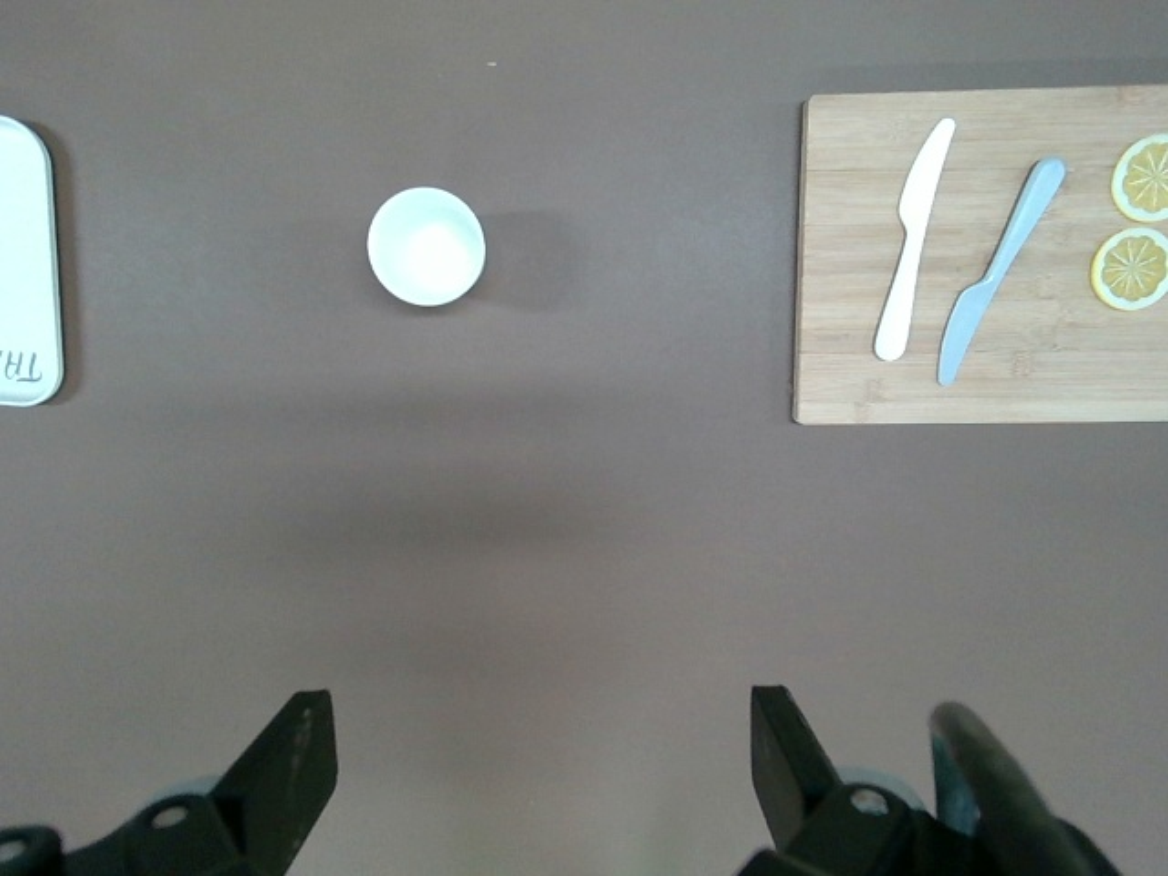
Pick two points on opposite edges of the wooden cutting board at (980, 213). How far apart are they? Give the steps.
Physical size ≈ 23.8 cm
Opposite edges: (980, 92), (980, 420)
Size in the image = 420 - 92 = 328 px
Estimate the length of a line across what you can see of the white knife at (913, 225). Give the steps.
Physical size ≈ 17.1 cm
Opposite edges: (883, 360), (936, 125)
Size in the image = √((936 - 883)² + (360 - 125)²) = 241 px
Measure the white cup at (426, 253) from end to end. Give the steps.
Physical size ≈ 7.6 cm
Opposite edges: (426, 188), (426, 305)
Size in the image = 305 - 188 = 117 px
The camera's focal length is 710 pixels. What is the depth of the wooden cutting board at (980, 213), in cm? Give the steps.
Depth = focal length · physical size / size in the image = 710 · 23.8 / 328 = 51.5 cm
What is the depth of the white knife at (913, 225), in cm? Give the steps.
Depth = focal length · physical size / size in the image = 710 · 17.1 / 241 = 50.4 cm
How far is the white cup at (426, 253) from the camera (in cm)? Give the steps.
Depth = focal length · physical size / size in the image = 710 · 7.6 / 117 = 46.1 cm
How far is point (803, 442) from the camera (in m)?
0.56
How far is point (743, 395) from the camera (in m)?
0.55
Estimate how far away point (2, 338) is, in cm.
56.4
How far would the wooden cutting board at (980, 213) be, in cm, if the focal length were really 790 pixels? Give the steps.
Depth = focal length · physical size / size in the image = 790 · 23.8 / 328 = 57.3 cm
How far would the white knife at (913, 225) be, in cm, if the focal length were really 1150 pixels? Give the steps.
Depth = focal length · physical size / size in the image = 1150 · 17.1 / 241 = 81.6 cm
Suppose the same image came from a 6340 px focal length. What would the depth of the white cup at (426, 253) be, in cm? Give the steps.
Depth = focal length · physical size / size in the image = 6340 · 7.6 / 117 = 411.8 cm
